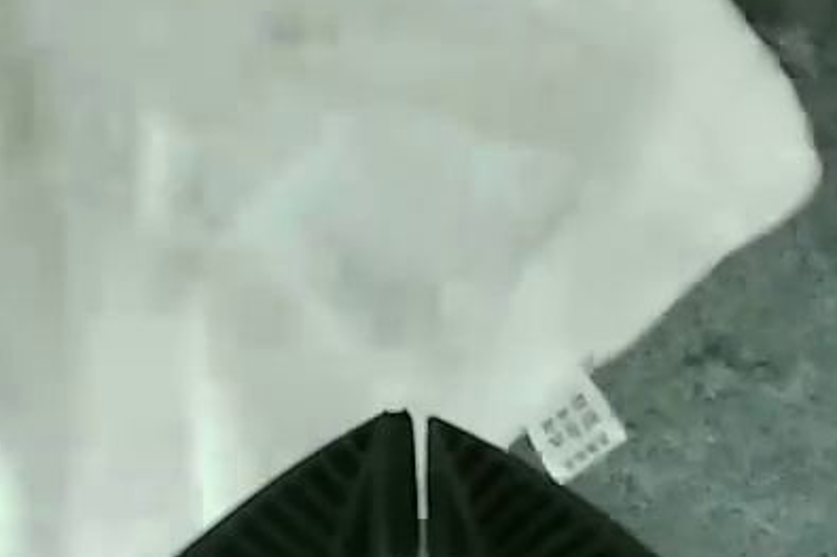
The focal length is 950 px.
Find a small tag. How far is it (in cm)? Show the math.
Position in the image: (571, 426)
Endpoints: (541, 456), (607, 406)
Size in the image = sqrt((607 - 541)**2 + (456 - 406)**2) = 83 px
Physical size ~ 1.6 cm
Distance from the camera = focal length * physical size / size in the image = 950 * 1.6 / 83 = 18.3 cm
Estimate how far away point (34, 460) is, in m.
0.169
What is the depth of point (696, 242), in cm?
16.1
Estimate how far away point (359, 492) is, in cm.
11.3
